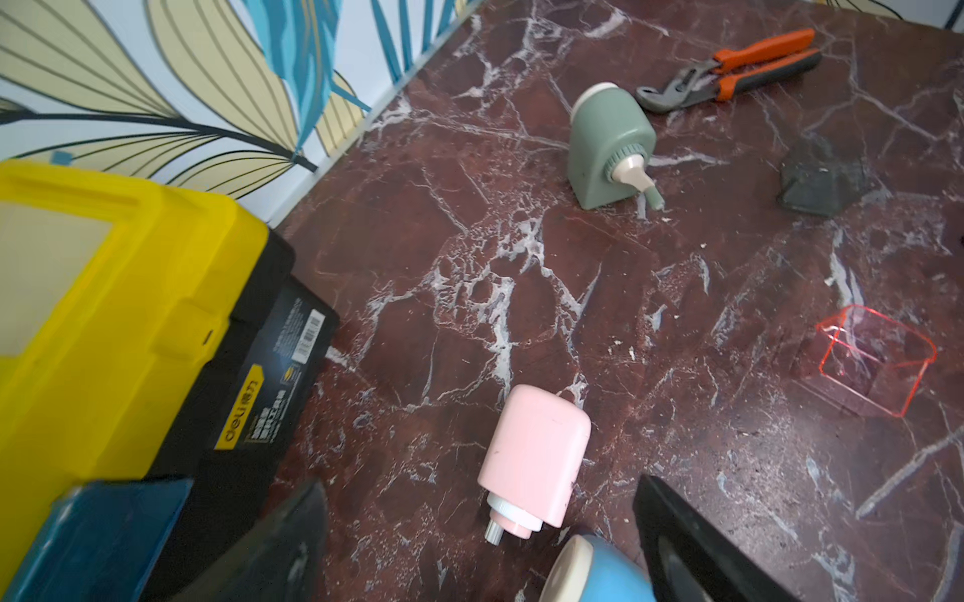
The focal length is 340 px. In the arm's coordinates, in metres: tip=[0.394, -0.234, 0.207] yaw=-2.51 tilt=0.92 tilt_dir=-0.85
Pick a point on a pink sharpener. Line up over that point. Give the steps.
Pink sharpener: at (536, 459)
Going straight down, the gripper lands at: (506, 478)
Gap right in the image ~ 0.019 m
Gap up in the image ~ 0.009 m
Image right, in the arm's axes = (cos(yaw), sin(yaw)) = (cos(-2.51), sin(-2.51)) = (-0.807, -0.590)
Image up, in the arm's axes = (-sin(yaw), cos(yaw)) = (0.590, -0.807)
Move = gap right * image right + gap up * image up = 0.019 * (-0.807, -0.590) + 0.009 * (0.590, -0.807) = (-0.010, -0.018) m
Target = tip + move = (0.394, -0.234) + (-0.010, -0.018) = (0.384, -0.252) m
Length of the move = sqrt((-0.010)**2 + (-0.018)**2) = 0.021 m
Lined up before the move (within 0.02 m)? 0.021 >= 0.02, so no
